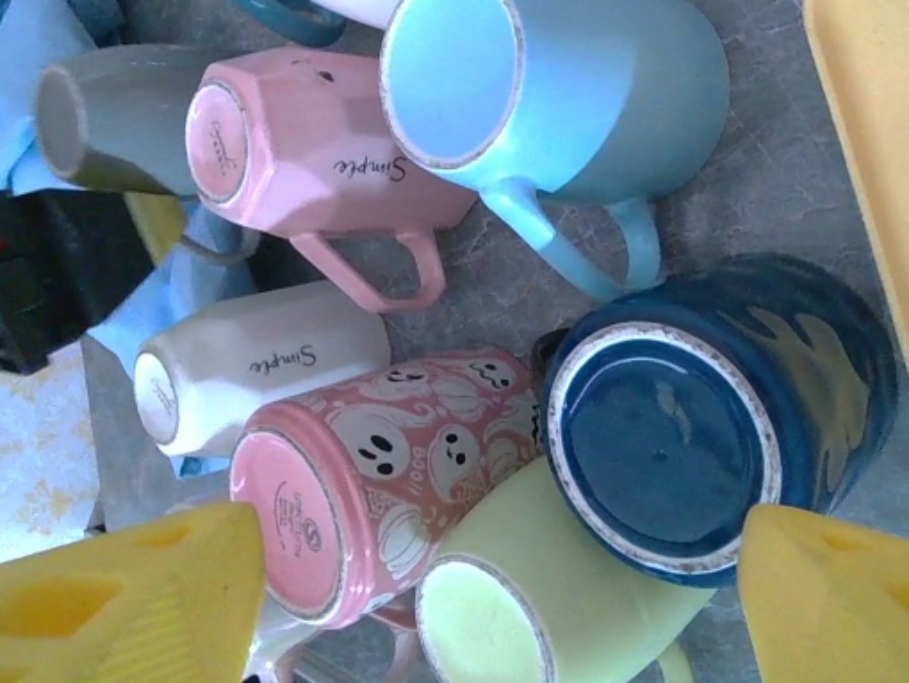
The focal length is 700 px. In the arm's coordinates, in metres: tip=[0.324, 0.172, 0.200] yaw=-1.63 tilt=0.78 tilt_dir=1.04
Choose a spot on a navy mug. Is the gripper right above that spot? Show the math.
Navy mug: pixel (729, 387)
Going straight down, the gripper lands at: (785, 375)
Gap right in the image ≈ -0.010 m
Gap up in the image ≈ -0.004 m
Image right, in the arm's axes = (cos(yaw), sin(yaw)) = (cos(-1.63), sin(-1.63)) = (-0.059, -0.998)
Image up, in the arm's axes = (-sin(yaw), cos(yaw)) = (0.998, -0.059)
Move = gap right × image right + gap up × image up = -0.010 × (-0.059, -0.998) + (-0.004) × (0.998, -0.059) = (-0.003, 0.010) m
Target = tip + move = (0.324, 0.172) + (-0.003, 0.010) = (0.321, 0.182) m
Distance to move = √((-0.003)² + 0.010²) = 0.010 m
Lined up (within 0.02 m)? 0.010 < 0.02, so yes
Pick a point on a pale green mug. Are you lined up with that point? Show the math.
Pale green mug: pixel (535, 619)
Going straight down, the gripper lands at: (785, 375)
Gap right in the image ≈ -0.058 m
Gap up in the image ≈ -0.080 m
Image right, in the arm's axes = (cos(yaw), sin(yaw)) = (cos(-1.63), sin(-1.63)) = (-0.059, -0.998)
Image up, in the arm's axes = (-sin(yaw), cos(yaw)) = (0.998, -0.059)
Move = gap right × image right + gap up × image up = -0.058 × (-0.059, -0.998) + (-0.080) × (0.998, -0.059) = (-0.076, 0.063) m
Target = tip + move = (0.324, 0.172) + (-0.076, 0.063) = (0.248, 0.235) m
Distance to move = √((-0.076)² + 0.063²) = 0.099 m
Lined up (within 0.02 m)? 0.099 ≥ 0.02, so no
